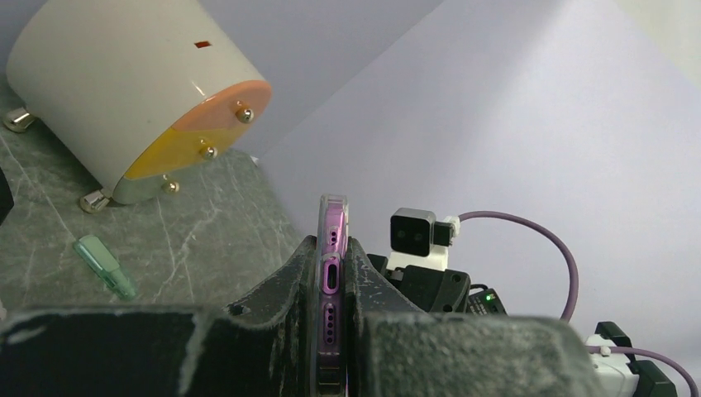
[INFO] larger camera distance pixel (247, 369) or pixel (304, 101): pixel (304, 101)
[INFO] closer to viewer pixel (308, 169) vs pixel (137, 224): pixel (137, 224)
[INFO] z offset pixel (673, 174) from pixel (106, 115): 33.1 cm
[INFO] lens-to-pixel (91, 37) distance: 34.9 cm
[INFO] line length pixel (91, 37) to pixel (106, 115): 7.5 cm
